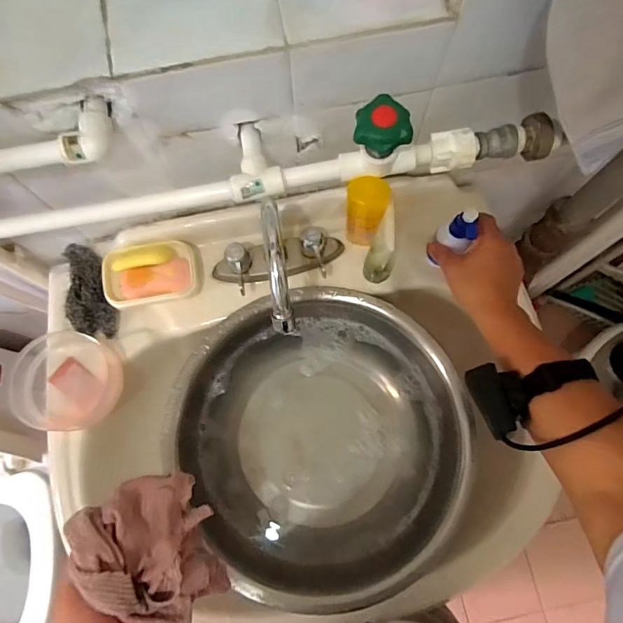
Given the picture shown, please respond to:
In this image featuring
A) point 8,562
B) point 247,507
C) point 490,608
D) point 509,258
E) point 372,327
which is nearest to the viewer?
point 509,258

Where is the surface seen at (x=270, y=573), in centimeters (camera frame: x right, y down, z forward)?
(-5.2, 33.0, 56.9)

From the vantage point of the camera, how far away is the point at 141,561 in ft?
1.178

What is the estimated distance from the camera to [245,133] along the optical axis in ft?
1.597

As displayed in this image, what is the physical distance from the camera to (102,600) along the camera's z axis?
0.325m

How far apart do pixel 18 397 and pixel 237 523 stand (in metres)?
0.319

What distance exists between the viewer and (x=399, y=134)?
0.405m

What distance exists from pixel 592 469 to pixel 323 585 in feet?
1.212

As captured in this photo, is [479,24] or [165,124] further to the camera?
[165,124]

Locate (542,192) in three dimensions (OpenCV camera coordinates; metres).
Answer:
(0.408, -0.210, 0.799)

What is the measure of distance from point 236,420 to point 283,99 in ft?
1.399

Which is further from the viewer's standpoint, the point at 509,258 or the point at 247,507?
the point at 247,507

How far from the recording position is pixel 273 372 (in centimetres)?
66.4

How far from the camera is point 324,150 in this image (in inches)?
21.00

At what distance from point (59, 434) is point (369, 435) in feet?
1.344

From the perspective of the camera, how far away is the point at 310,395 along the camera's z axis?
0.663 metres

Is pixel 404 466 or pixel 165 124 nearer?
pixel 165 124

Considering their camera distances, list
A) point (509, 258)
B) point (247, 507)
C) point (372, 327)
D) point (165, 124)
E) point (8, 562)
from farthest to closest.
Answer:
point (8, 562)
point (372, 327)
point (247, 507)
point (509, 258)
point (165, 124)

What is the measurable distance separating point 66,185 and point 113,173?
6.1 cm

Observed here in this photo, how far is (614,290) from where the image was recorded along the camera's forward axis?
4.608 feet

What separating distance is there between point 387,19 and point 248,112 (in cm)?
15.4

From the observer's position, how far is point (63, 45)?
1.282ft

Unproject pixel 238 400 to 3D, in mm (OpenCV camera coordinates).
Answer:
(-106, 128, 653)
